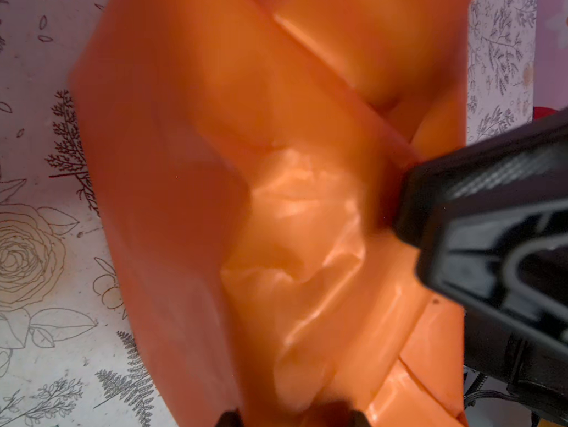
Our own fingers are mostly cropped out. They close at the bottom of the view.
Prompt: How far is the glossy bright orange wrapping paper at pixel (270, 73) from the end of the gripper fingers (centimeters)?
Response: 8.1cm.

